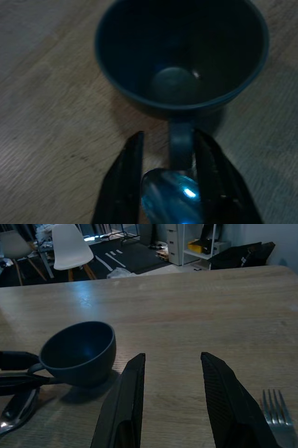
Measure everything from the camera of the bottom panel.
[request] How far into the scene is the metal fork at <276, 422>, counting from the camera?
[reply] 19.9 centimeters
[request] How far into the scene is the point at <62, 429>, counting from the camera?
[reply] 23.3 centimeters
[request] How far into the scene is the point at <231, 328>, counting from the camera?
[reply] 33.2 centimeters
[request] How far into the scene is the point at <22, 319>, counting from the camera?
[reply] 48.8 centimeters
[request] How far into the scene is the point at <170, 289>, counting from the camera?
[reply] 48.5 centimeters
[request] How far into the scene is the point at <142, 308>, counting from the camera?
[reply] 43.3 centimeters
